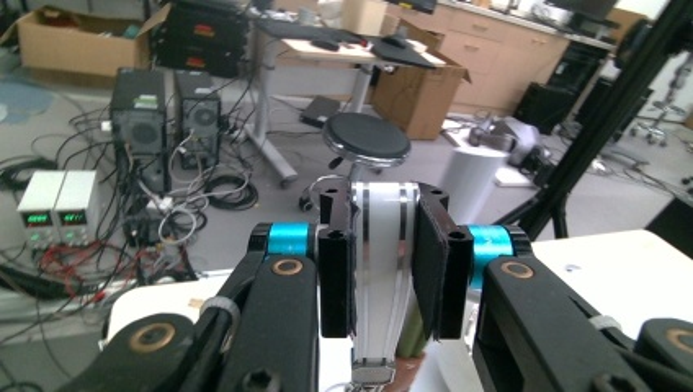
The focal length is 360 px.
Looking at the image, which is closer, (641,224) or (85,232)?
(85,232)

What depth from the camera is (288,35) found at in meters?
1.280

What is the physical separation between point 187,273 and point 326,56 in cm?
88.5

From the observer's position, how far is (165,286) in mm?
373

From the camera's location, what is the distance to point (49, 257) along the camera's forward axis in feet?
3.444

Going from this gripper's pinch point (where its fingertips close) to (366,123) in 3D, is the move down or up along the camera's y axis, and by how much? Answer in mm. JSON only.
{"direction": "up", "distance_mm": 273}

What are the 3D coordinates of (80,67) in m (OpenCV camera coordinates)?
(-1.379, -0.661, 1.830)

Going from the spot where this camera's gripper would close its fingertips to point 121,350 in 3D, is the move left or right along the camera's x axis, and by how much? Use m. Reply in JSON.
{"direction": "left", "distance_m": 0.042}

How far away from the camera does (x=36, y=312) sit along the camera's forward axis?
924mm

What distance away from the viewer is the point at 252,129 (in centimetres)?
182.2

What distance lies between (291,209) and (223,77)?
4.861 ft

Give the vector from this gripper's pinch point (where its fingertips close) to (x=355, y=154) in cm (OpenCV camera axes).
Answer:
(2.2, -13.6, 103.6)

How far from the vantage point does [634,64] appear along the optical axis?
47.82 inches

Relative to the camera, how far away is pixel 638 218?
2333 millimetres

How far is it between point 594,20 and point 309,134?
124.25 inches

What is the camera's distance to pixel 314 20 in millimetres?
1563

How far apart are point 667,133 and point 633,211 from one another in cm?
282.8

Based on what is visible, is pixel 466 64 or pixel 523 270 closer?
pixel 523 270

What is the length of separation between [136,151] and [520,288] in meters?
1.448

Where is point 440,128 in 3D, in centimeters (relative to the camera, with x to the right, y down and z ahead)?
(66.0, -45.8, 245.4)

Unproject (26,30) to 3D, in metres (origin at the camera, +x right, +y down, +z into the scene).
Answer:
(-1.539, -0.794, 1.703)

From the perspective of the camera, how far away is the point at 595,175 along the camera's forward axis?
9.196ft

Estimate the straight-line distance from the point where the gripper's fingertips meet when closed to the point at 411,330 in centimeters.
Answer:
10.3

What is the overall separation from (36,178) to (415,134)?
6.508ft

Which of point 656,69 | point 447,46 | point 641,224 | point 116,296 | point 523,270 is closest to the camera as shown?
point 523,270

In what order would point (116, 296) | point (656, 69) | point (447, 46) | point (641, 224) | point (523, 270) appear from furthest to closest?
point (447, 46), point (641, 224), point (656, 69), point (116, 296), point (523, 270)
